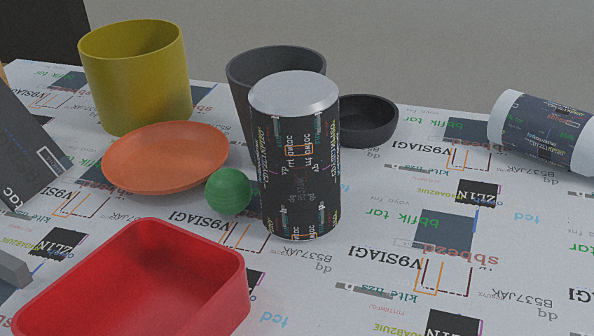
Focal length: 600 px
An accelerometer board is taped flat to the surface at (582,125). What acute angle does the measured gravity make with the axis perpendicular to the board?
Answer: Around 27°.
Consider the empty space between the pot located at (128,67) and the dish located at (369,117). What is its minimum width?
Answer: Around 14.6 cm.
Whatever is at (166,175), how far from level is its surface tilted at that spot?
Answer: Around 0°.
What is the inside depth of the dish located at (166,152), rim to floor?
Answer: Around 1.4 cm.
